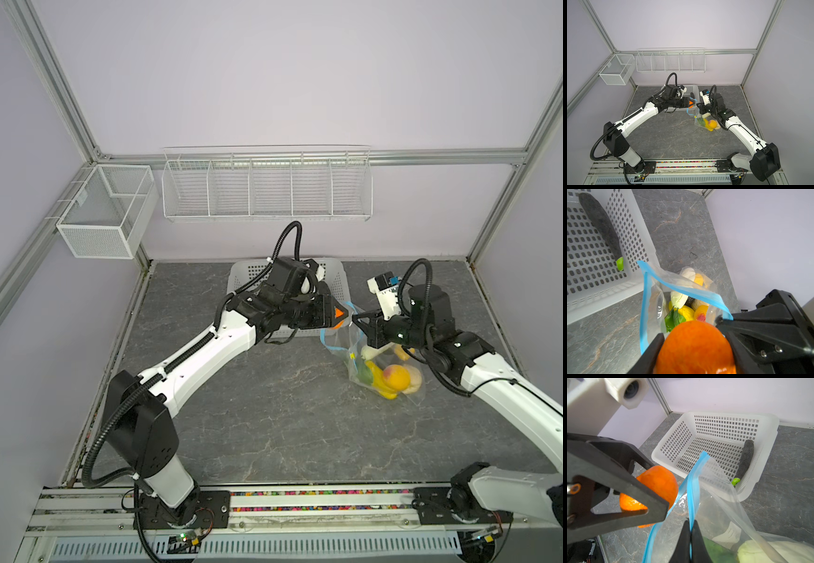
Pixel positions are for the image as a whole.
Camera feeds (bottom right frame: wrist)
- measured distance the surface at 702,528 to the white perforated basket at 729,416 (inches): 13.1
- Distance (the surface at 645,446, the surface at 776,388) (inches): 25.5
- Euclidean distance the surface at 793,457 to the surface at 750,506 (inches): 7.6
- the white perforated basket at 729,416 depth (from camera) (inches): 13.8
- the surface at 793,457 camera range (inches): 12.2
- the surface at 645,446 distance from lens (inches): 25.1
